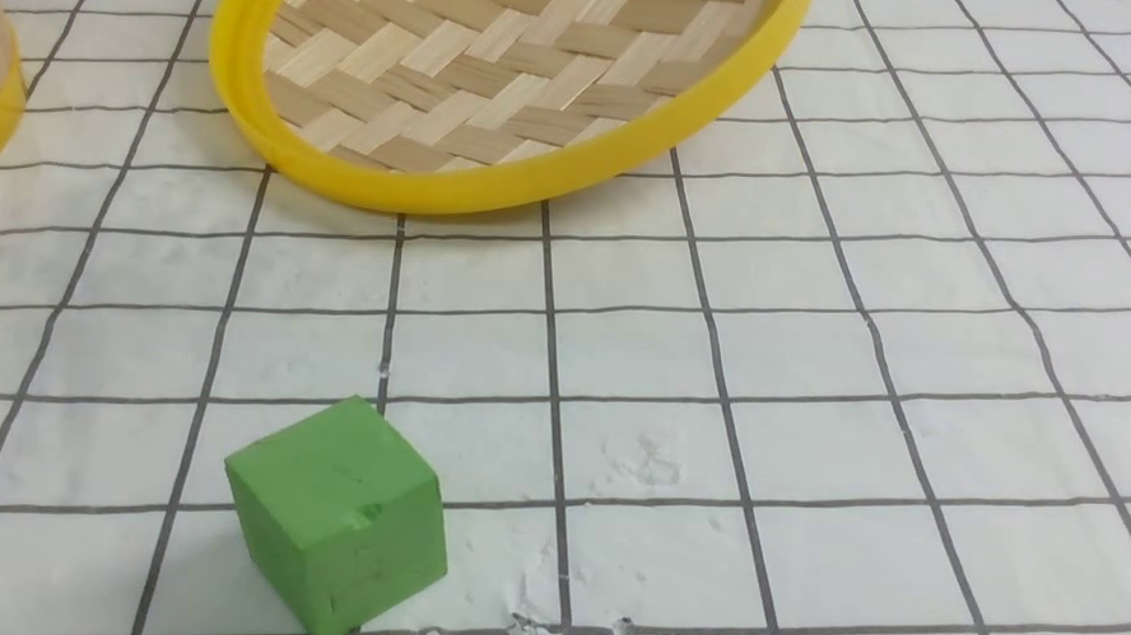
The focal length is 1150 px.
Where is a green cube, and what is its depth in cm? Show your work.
Location: (338, 513)
Endpoints: (289, 425), (397, 604)
Size in pixels = √((397 − 289)² + (604 − 425)²) = 209 px
True size ≈ 4.7 cm
Distance = focal length × true size ÷ size in pixels = 1150 × 4.7 ÷ 209 = 25.9 cm
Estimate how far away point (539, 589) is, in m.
0.273
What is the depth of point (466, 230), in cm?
38.3
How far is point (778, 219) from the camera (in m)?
0.393
